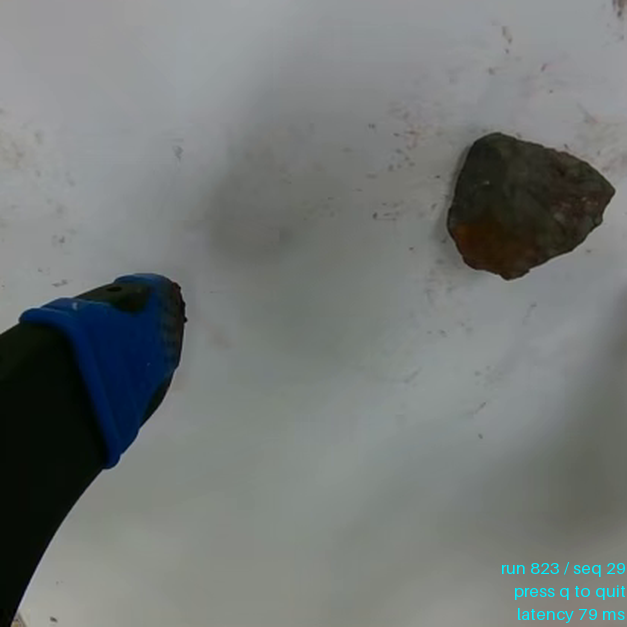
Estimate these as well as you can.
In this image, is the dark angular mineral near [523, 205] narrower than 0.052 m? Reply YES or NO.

YES

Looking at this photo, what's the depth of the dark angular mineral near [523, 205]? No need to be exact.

Around 0.10 m

